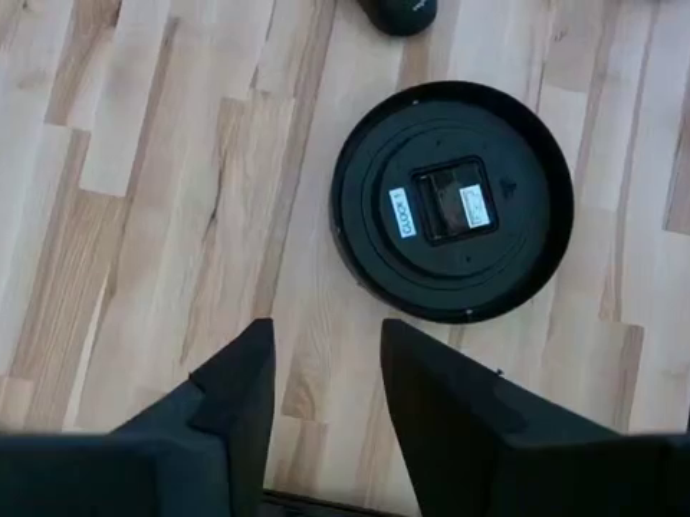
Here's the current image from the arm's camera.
the white label seen at x=473, y=200 approach-axis distance ahead of gripper = 28.7 centimeters
end effector lateral offset to the white label seen at x=473, y=200 = right: 14.2 centimeters
